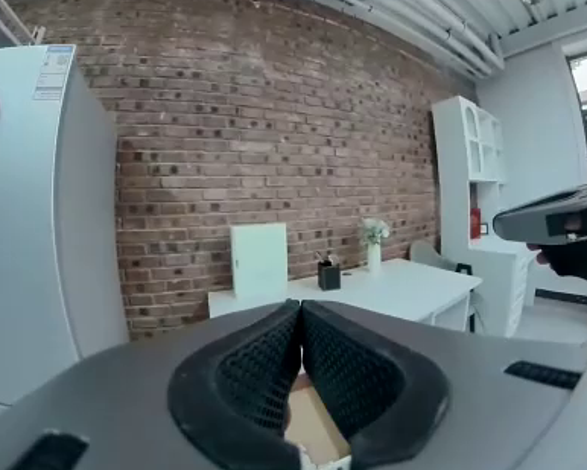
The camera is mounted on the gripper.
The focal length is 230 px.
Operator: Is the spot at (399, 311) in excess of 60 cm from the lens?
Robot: yes
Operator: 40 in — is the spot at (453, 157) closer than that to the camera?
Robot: no
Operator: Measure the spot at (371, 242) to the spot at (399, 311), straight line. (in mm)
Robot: 490 mm
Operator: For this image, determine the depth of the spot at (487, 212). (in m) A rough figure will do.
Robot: 2.00 m
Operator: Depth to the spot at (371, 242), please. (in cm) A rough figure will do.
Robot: 131 cm
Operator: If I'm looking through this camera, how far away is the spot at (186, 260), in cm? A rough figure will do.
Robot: 103 cm
